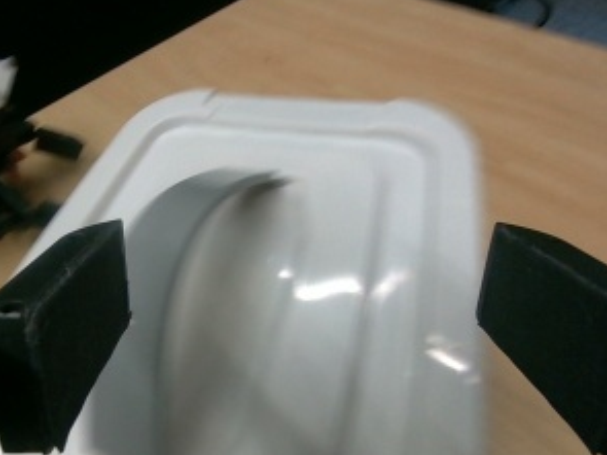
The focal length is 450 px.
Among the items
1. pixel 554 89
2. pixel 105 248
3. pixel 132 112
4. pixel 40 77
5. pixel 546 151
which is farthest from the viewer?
pixel 40 77

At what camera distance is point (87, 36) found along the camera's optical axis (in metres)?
0.62

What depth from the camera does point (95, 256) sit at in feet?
0.26

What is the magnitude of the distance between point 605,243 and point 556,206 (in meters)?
0.04

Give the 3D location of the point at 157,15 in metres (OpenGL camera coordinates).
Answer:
(-0.232, 0.337, -0.687)

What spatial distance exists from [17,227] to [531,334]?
326 millimetres

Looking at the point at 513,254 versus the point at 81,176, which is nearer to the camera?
the point at 513,254

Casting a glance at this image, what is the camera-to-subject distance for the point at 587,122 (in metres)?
0.39

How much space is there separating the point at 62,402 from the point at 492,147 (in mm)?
378

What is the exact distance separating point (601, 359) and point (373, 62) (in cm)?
44.0

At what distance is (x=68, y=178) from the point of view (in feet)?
1.31

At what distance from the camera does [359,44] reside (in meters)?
0.49

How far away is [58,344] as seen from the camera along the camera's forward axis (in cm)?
6.6

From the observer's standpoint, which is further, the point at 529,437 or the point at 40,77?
the point at 40,77

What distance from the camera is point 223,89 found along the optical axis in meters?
0.46

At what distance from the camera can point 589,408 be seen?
0.07 m

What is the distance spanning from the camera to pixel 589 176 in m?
0.35

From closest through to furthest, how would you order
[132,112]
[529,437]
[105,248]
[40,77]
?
[105,248] < [529,437] < [132,112] < [40,77]

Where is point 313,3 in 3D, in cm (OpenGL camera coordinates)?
(1.2, 28.1, -56.2)

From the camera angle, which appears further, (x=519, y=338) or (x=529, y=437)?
(x=529, y=437)

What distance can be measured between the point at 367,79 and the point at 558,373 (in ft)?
1.34

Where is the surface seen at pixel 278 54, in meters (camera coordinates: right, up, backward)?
(-0.028, 0.192, -0.495)
